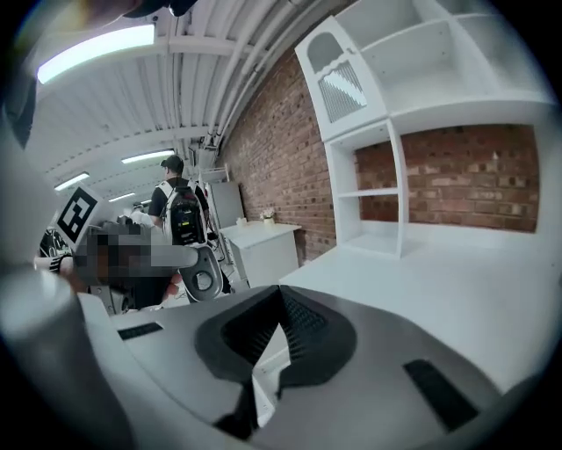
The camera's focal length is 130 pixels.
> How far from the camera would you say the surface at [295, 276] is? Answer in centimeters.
45.2 cm or so.
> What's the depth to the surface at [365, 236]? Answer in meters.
Approximately 0.623 m.
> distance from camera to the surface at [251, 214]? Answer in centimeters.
Roughly 228.2 cm from the viewpoint.
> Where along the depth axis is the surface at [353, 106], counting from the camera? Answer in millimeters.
About 361 mm from the camera.
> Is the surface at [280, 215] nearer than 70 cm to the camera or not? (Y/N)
N
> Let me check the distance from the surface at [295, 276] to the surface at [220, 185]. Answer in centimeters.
Roughly 216.2 cm in a straight line.
